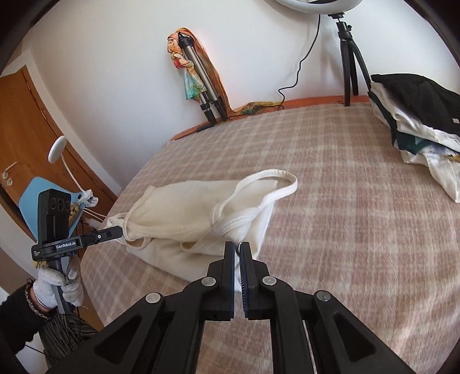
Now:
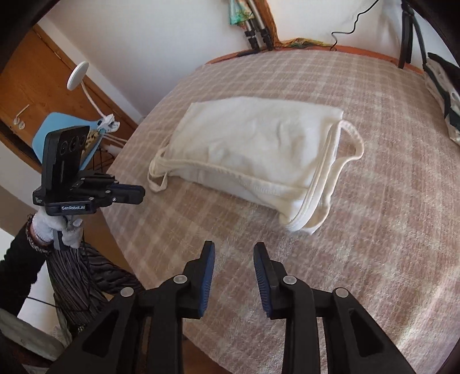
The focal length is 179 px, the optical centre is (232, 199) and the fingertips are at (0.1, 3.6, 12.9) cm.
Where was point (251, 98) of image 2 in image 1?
[201, 182]
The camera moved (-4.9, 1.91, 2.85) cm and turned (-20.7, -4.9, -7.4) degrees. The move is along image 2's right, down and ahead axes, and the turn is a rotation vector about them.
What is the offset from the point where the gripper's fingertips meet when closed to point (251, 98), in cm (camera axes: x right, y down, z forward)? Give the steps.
Match in image 1: (201, 182)
Lens distortion: too large to triangulate
Depth ≈ 21.6 cm
Right of the camera ≈ 2.6 cm
Down from the camera ≈ -13.8 cm
Offset = (right, down, depth) - fingertips = (2.6, -13.8, 21.6) - (0.1, 3.6, 12.9) = (2.5, -17.4, 8.7) cm
Between the fingers? no
